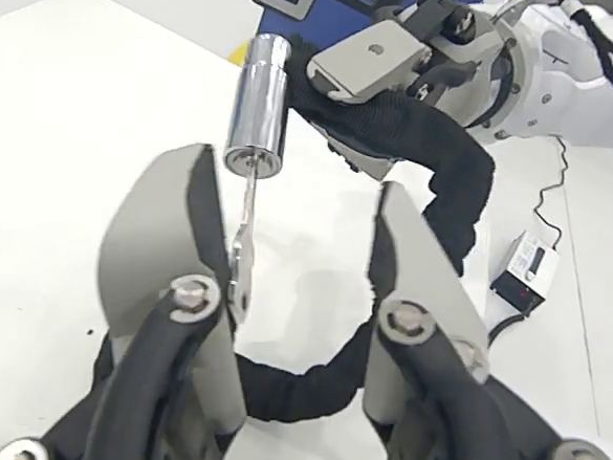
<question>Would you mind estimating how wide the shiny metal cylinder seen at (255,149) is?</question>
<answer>About 1.6 centimeters.</answer>
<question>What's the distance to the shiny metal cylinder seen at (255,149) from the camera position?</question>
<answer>About 14.5 centimeters.</answer>
